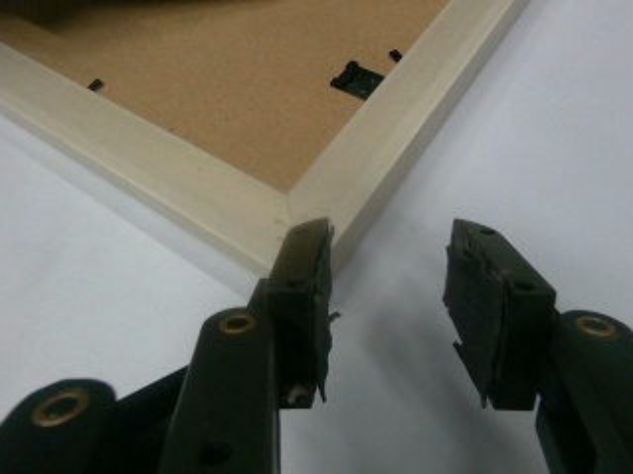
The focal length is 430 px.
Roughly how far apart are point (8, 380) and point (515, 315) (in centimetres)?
14.9

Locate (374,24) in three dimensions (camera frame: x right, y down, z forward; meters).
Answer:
(0.026, -0.095, 0.189)

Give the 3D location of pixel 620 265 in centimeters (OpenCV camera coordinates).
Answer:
(9.8, 0.9, 13.1)

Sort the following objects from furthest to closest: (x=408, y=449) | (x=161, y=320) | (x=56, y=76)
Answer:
(x=56, y=76), (x=161, y=320), (x=408, y=449)

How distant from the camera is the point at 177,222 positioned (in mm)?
155

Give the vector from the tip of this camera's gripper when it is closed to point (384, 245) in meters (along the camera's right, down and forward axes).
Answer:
(0.006, -0.003, 0.034)

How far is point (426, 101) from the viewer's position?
14.8 centimetres

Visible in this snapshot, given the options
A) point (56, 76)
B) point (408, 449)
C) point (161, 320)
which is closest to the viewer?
point (408, 449)

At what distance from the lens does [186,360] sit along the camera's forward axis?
13.4 centimetres

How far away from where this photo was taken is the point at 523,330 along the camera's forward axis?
7.1cm

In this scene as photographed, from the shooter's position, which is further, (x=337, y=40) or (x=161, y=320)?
(x=337, y=40)

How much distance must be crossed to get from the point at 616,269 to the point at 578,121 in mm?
64

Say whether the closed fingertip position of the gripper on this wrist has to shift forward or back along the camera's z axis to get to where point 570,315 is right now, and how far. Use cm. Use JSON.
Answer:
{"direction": "back", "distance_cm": 4.3}

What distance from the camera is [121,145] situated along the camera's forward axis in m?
0.15

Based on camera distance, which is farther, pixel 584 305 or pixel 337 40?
pixel 337 40

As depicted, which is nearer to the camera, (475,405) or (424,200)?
(475,405)

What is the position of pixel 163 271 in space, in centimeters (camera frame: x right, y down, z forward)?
(-5.2, 1.2, 15.1)

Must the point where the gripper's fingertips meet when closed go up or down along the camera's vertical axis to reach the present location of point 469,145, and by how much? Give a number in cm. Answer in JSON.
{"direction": "up", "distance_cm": 4.2}

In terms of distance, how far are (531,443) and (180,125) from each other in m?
0.16

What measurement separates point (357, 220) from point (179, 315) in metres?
0.07

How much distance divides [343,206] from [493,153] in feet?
0.25

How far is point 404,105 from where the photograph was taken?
14.8 cm

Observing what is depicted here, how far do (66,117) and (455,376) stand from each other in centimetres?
16.6

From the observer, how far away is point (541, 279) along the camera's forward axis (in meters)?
0.07

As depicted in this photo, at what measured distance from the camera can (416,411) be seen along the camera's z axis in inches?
4.68

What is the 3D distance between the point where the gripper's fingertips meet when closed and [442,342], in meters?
0.04

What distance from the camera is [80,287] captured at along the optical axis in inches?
6.00
